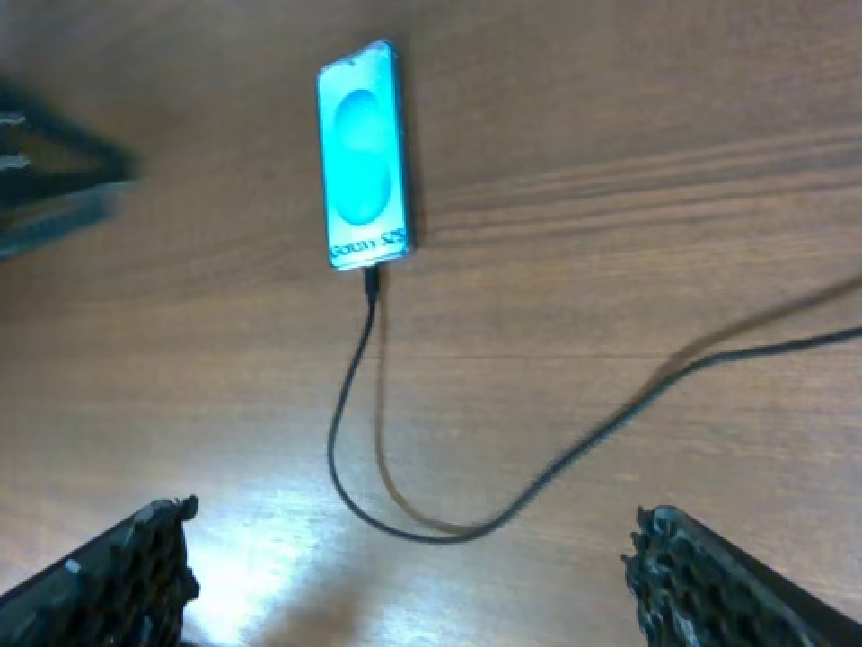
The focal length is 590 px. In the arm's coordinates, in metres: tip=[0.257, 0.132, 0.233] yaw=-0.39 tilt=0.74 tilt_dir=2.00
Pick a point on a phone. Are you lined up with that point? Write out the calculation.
Phone: pixel (360, 99)
Spot straight below the gripper: (668, 410)
Gap right in the image ≈ -0.194 m
Gap up in the image ≈ 0.204 m
Image right, in the arm's axes = (cos(yaw), sin(yaw)) = (cos(-0.39), sin(-0.39)) = (0.925, -0.380)
Image up, in the arm's axes = (-sin(yaw), cos(yaw)) = (0.380, 0.925)
Move = gap right × image right + gap up × image up = -0.194 × (0.925, -0.380) + 0.204 × (0.380, 0.925) = (-0.102, 0.262) m
Target = tip + move = (0.257, 0.132) + (-0.102, 0.262) = (0.155, 0.394) m
Length of the move = √((-0.102)² + 0.262²) = 0.281 m
Lined up (within 0.02 m)? 0.281 ≥ 0.02, so no
